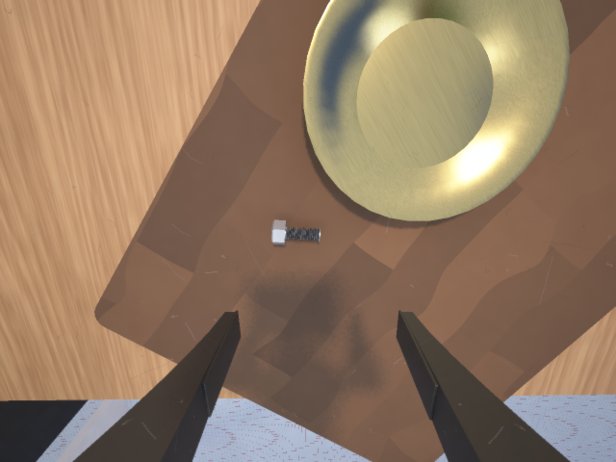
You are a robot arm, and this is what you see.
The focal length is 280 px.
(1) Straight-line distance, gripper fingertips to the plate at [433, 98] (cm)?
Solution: 15.4 centimetres.
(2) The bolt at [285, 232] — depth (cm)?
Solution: 19.1 centimetres.
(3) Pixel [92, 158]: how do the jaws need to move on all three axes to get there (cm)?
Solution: Left 15.3 centimetres; up 6.2 centimetres; forward 9.1 centimetres.
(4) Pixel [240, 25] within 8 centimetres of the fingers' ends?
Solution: No.
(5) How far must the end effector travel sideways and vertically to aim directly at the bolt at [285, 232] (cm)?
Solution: Left 2.2 centimetres; up 1.4 centimetres.
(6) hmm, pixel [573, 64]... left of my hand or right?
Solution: Right.
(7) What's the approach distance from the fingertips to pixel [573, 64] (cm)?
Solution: 10.1 centimetres.
